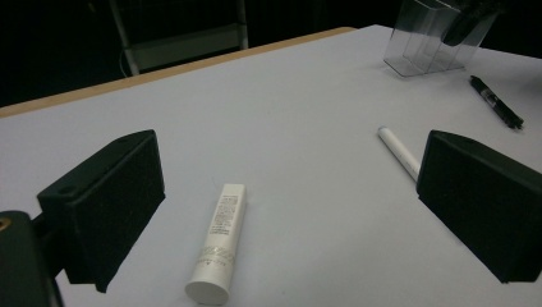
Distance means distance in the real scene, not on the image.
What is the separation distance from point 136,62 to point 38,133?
145.7cm

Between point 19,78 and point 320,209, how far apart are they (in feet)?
6.569

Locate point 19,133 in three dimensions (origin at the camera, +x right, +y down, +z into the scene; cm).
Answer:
(-31.1, -2.5, 34.1)

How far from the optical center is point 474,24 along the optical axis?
0.377 meters

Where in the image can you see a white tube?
(219, 244)

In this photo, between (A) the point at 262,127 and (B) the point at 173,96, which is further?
(B) the point at 173,96

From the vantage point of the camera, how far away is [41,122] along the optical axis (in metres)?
0.362

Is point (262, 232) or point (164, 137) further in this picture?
point (164, 137)

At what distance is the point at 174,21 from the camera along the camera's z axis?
193.3 centimetres

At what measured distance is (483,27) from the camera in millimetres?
414

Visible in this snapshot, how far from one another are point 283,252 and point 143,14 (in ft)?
6.751

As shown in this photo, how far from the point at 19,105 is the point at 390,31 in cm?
75.7

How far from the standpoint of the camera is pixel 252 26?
2334 mm

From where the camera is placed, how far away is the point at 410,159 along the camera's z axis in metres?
0.262

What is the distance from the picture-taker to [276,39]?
8.357 feet

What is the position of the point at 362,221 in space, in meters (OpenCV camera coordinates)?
(0.072, 0.054, 0.220)

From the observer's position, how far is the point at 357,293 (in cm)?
17.5

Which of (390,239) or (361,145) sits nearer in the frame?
(390,239)
